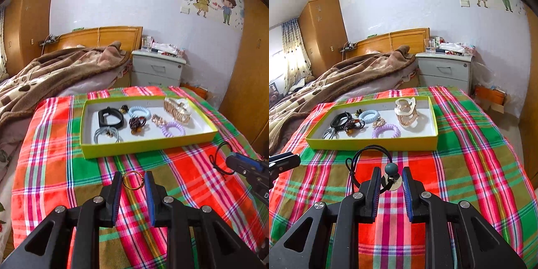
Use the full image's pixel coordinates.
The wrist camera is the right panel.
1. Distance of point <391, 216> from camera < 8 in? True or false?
True
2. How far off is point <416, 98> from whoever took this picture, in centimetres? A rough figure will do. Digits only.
31
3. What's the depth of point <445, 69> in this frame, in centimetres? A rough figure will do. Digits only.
77
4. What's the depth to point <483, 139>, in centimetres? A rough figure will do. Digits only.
22
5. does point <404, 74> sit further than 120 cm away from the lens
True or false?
False
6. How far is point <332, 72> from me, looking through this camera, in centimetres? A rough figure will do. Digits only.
113
